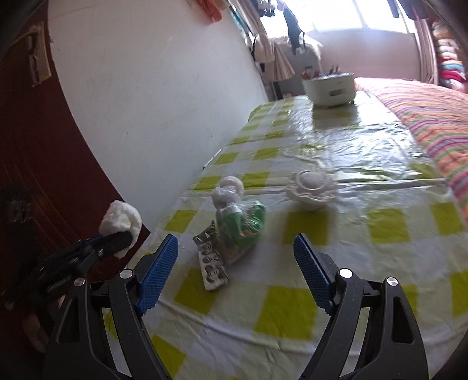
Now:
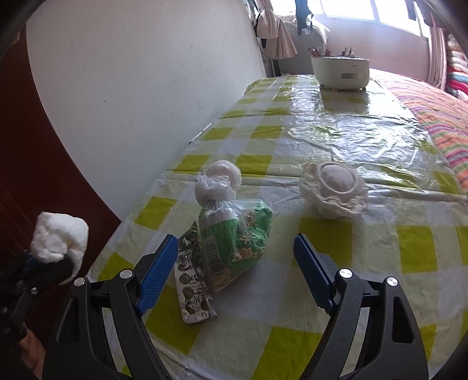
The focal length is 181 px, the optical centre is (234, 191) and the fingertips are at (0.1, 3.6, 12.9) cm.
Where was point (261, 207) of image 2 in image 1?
[257, 204]
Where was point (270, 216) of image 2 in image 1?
[263, 210]
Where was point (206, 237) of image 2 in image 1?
[220, 226]
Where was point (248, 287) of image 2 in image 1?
[251, 259]
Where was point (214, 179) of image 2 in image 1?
[224, 188]
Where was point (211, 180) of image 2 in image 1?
[223, 189]
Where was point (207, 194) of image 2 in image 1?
[220, 198]
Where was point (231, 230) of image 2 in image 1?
[237, 219]
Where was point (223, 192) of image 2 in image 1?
[231, 197]
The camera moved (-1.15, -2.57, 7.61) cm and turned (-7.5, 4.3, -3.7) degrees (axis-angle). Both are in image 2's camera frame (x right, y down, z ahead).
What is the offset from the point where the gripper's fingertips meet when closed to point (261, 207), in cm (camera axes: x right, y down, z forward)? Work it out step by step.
In image 1: (257, 204)
Lens distortion: small
Corrected for the turn = (257, 204) rotated by (7.5, -4.3, 3.7) degrees = (243, 181)
Shift in y = 181 − 207 = -26 px
Pixels from centre = 181 − 191 = -10 px
Depth = (focal length × move down − pixels from centre × move ahead) ÷ shift = (181 × (-2.57) − (-10) × 7.61) ÷ (-26) = (-465.17 − (-76.1)) ÷ (-26) = -389.07 ÷ (-26) = 15.0 cm
Right of the camera = (x − centre x) × depth ÷ focal length = (261 − 234) × 15.0 ÷ 181 = 2.2 cm
Down from the camera = (y − centre y) × depth ÷ focal length = (207 − 191) × 15.0 ÷ 181 = 1.3 cm
Offset = (right, down, depth) − fingertips = (2.2, 1.3, 15.0) − (0.1, 3.6, 12.9) = (2.1, -2.3, 2.1) cm
Would the fingertips close on that exact spot? no
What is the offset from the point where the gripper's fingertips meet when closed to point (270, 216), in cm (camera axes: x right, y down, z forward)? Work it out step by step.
In image 1: (263, 210)
Lens distortion: small
Corrected for the turn = (263, 210) rotated by (7.5, -4.3, 3.7) degrees = (249, 188)
Shift in y = 188 − 216 = -28 px
Pixels from centre = 188 − 191 = -3 px
Depth = (focal length × move down − pixels from centre × move ahead) ÷ shift = (181 × (-2.57) − (-3) × 7.61) ÷ (-28) = (-465.17 − (-22.83)) ÷ (-28) = -442.34 ÷ (-28) = 15.8 cm
Right of the camera = (x − centre x) × depth ÷ focal length = (270 − 234) × 15.8 ÷ 181 = 3.1 cm
Down from the camera = (y − centre y) × depth ÷ focal length = (216 − 191) × 15.8 ÷ 181 = 2.2 cm
Offset = (right, down, depth) − fingertips = (3.1, 2.2, 15.8) − (0.1, 3.6, 12.9) = (3.0, -1.4, 2.9) cm
Would the fingertips close on that exact spot? no
